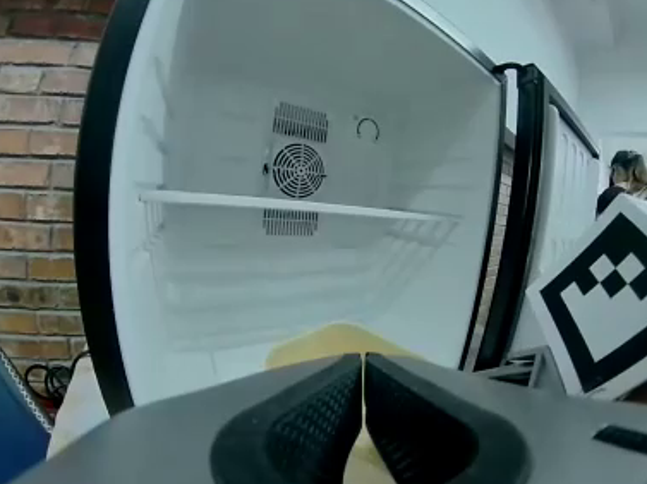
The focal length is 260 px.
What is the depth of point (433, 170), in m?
0.400
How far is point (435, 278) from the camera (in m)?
0.390
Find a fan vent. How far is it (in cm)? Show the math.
Location: (297, 172)
Edge pixels: (274, 182), (322, 158)
Size in pixels = √((322 − 274)² + (182 − 158)²) = 54 px
Physical size ≈ 8.4 cm
Depth = focal length × physical size ÷ size in pixels = 260 × 8.4 ÷ 54 = 40.4 cm
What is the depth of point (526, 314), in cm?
31.8
